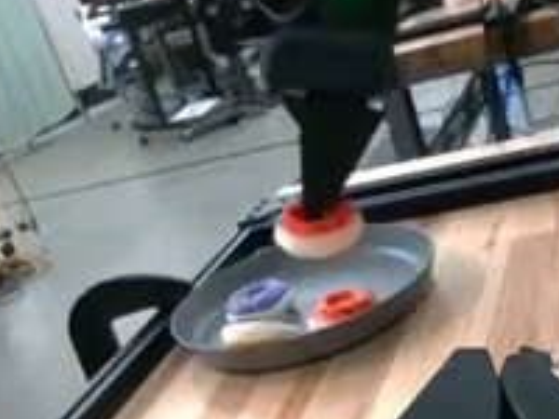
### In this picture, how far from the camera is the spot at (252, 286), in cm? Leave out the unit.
69.0

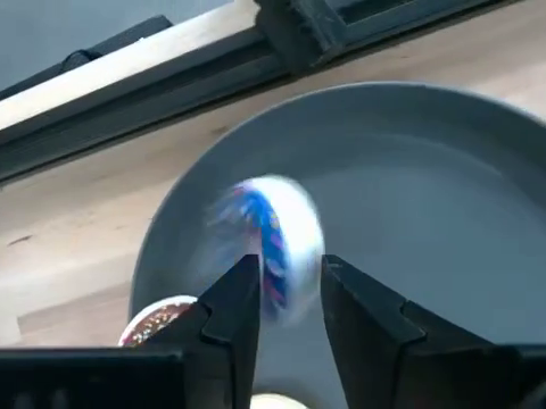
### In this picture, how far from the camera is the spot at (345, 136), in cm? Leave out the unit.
13.6

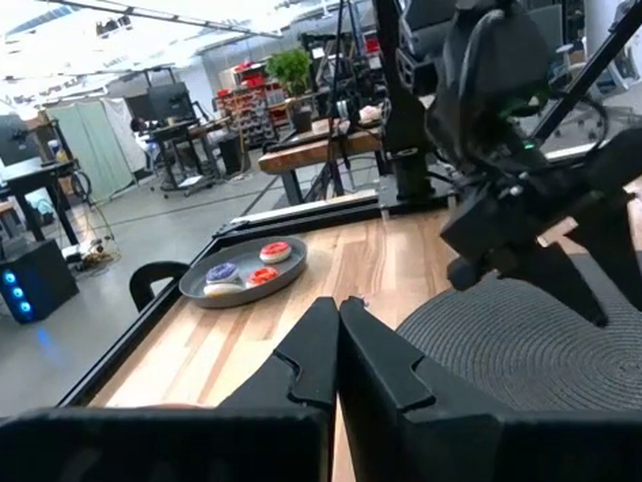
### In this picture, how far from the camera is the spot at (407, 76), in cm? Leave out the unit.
40.1

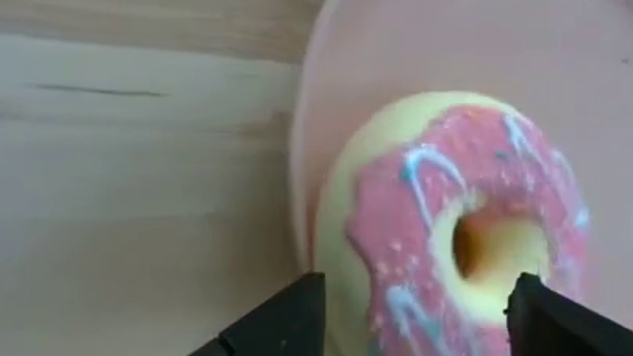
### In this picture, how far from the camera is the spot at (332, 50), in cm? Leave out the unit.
14.1

